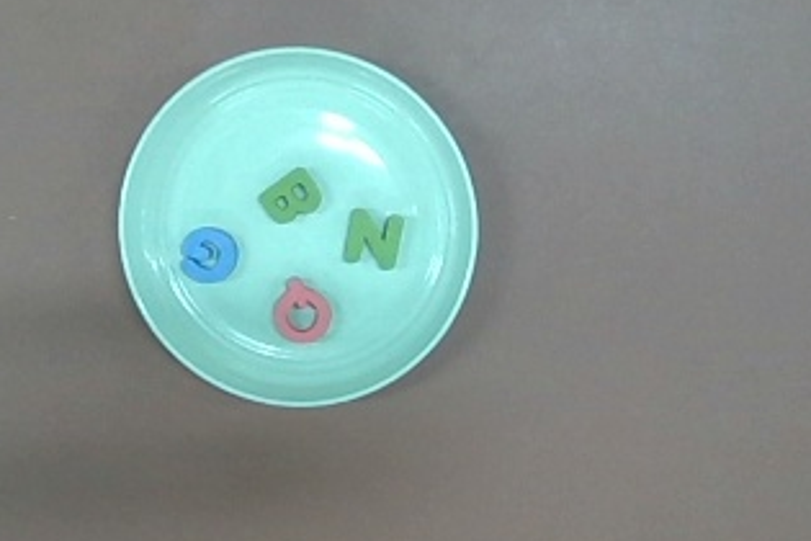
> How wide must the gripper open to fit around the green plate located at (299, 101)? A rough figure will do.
8 inches
